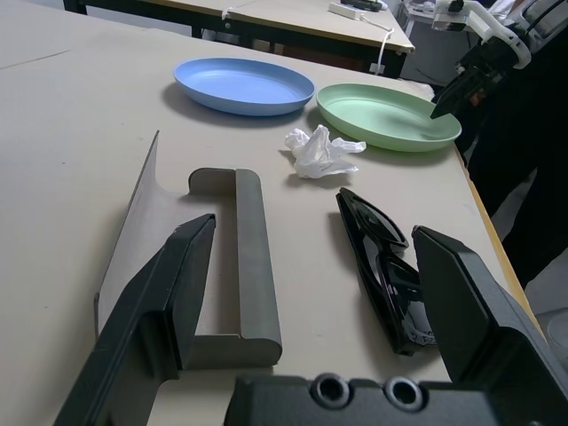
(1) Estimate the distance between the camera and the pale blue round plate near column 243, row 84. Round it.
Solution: Roughly 0.51 m.
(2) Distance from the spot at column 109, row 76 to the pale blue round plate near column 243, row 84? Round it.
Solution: Roughly 0.18 m.
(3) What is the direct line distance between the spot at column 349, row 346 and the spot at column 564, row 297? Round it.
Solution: Roughly 1.42 m.
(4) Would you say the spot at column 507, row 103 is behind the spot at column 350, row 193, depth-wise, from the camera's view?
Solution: Yes.
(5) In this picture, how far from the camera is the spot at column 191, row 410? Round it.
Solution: Roughly 0.16 m.
